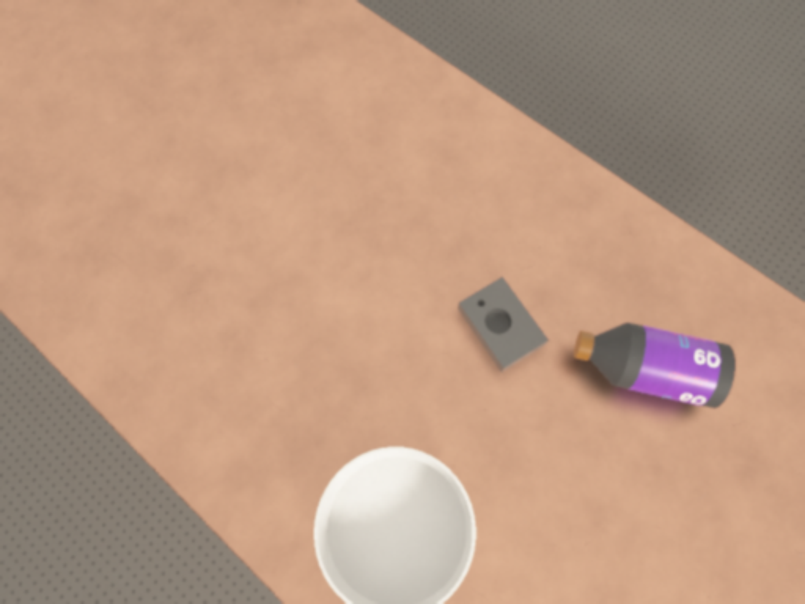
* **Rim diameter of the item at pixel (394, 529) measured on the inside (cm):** 14.7 cm
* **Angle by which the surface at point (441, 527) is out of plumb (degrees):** 90 deg
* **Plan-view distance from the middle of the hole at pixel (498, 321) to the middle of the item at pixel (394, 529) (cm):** 24.6 cm
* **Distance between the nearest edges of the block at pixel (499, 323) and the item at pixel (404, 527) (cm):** 12.7 cm
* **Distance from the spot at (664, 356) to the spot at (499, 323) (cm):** 17.7 cm
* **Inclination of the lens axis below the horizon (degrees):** 70 deg
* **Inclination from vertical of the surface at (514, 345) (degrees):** 90 deg
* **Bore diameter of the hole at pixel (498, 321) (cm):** 3.0 cm
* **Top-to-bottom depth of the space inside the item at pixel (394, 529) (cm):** 6.1 cm
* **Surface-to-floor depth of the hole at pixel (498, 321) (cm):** 1.5 cm
